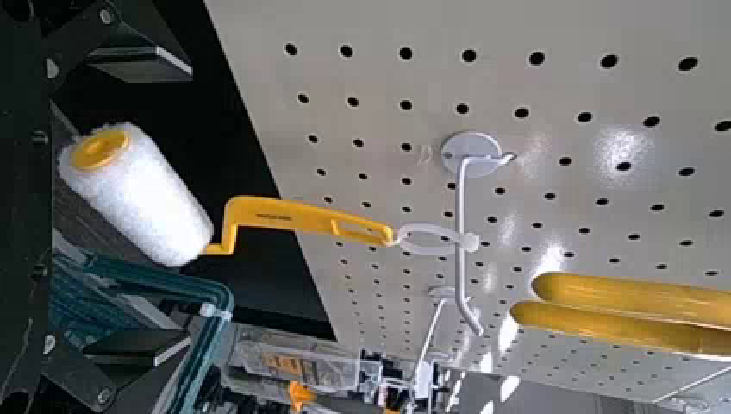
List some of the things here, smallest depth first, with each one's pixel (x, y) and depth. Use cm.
1. yellow handle tool: [642, 299]; 12.6 cm
2. yellow handle tool: [614, 328]; 15.9 cm
3. yellow paint roller: [118, 169]; 17.1 cm
4. white zip tie: [469, 242]; 17.4 cm
5. yellow handle tool: [240, 211]; 20.2 cm
6. metal pegboard hook: [471, 154]; 20.8 cm
7. white zip tie: [207, 309]; 23.2 cm
8. clear plastic box: [323, 366]; 29.3 cm
9. metal pegboard hook: [443, 295]; 34.3 cm

